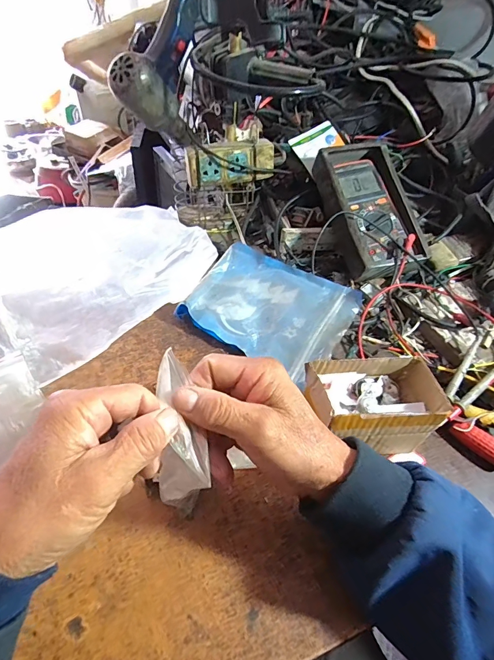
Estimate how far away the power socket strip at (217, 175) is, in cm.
56.1
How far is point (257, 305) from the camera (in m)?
0.46
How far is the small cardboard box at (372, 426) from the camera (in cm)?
36.1
